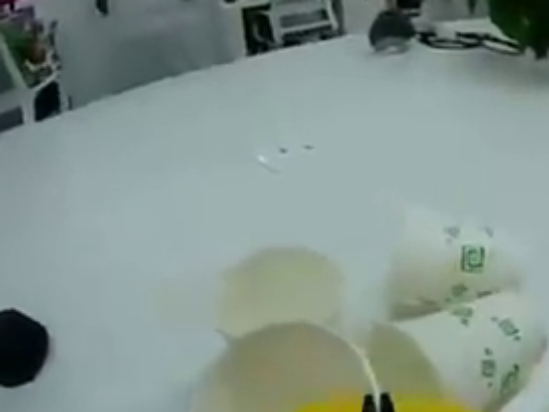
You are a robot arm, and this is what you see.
Operator: Does the spot at x=71, y=230 lie beyond 30cm of the camera? (yes/no)
Robot: Yes.
Operator: Does the spot at x=115, y=382 lie beyond 10cm of the camera? (yes/no)
Robot: Yes.
Operator: Does the spot at x=373, y=93 lie beyond 50cm of the camera? (yes/no)
Robot: Yes.
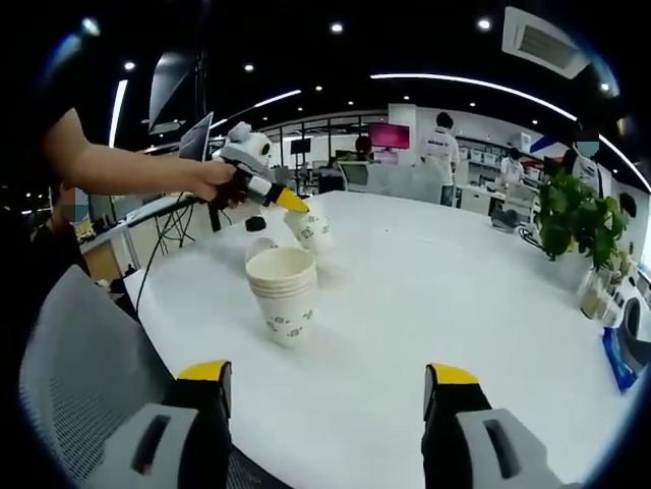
Operator: Does the spot at x=149, y=327 lie beyond 40cm of the camera? (yes/no)
Robot: No.
Operator: Does the spot at x=283, y=152 lie beyond 300cm of the camera? (yes/no)
Robot: Yes.
Operator: Does the spot at x=271, y=283 lie beyond 43cm of the camera? (yes/no)
Robot: No.
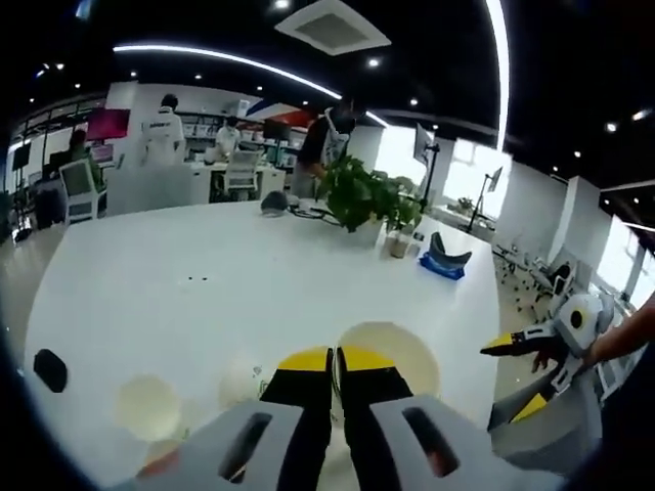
Operator: Does the spot at x=404, y=166 lie beyond 850cm of the camera? (yes/no)
Robot: No.
Operator: Does the spot at x=469, y=399 lie beyond 46cm of the camera? (yes/no)
Robot: No.
Operator: Does the spot at x=228, y=298 lie beyond 80cm of the camera? (yes/no)
Robot: No.
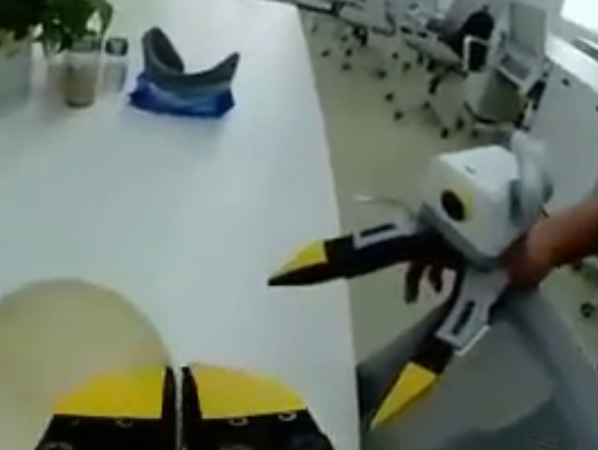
Operator: Does the spot at x=136, y=39 lie beyond 60cm of the camera? (yes/no)
Robot: Yes.
Operator: Does the spot at x=383, y=356 lie beyond 21cm of the camera? (yes/no)
Robot: Yes.
Operator: Does the spot at x=515, y=187 lie beyond 60cm of the camera? (yes/no)
Robot: No.
